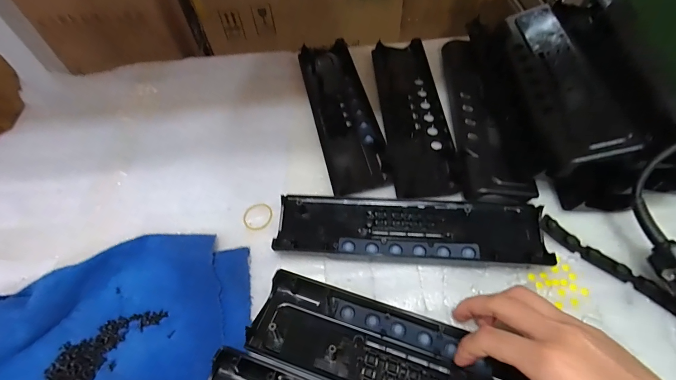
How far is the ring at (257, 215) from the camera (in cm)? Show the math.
Edge pixels: (242, 217), (272, 217)
Real size ≈ 3.1 cm
Apparent size = 272 − 242 = 30 px
Focal length ≈ 350 px
Depth = focal length × real size / apparent size = 350 × 3.1 / 30 = 36.2 cm
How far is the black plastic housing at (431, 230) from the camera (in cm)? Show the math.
Edge pixels: (279, 222), (542, 235)
Real size ≈ 25.2 cm
Apparent size = √((542 − 279)² + (235 − 222)²) = 263 px
Depth = focal length × real size / apparent size = 350 × 25.2 / 263 = 33.5 cm
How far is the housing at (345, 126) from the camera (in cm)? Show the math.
Edge pixels: (327, 48), (365, 191)
Real size ≈ 18.0 cm
Apparent size = √((365 − 327)² + (191 − 48)²) = 148 px
Depth = focal length × real size / apparent size = 350 × 18.0 / 148 = 42.6 cm
